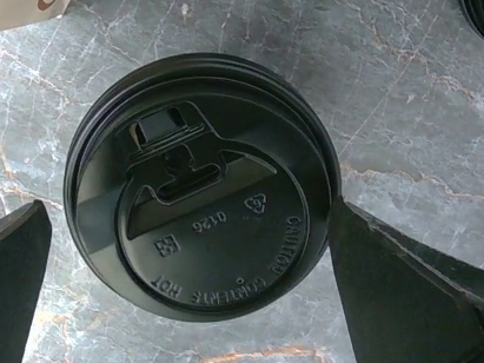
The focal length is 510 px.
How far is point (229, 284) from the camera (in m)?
0.161
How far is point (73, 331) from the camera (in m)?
0.291
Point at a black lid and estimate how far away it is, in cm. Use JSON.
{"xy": [204, 179], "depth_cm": 14.8}
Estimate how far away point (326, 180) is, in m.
0.151
